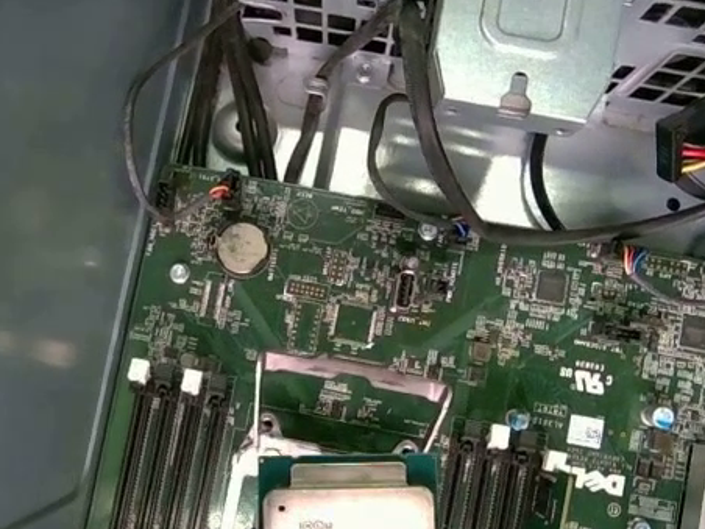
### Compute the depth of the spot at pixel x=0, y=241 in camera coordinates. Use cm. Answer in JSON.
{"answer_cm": 14.6}

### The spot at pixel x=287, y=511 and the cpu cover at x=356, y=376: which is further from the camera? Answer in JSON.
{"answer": "cpu cover at x=356, y=376"}

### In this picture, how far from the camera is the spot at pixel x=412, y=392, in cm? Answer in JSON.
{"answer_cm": 24.1}

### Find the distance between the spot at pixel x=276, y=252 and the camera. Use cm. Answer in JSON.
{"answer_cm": 24.8}

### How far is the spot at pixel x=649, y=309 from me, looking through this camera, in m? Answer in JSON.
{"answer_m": 0.249}

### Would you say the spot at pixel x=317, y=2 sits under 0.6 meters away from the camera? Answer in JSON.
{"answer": true}

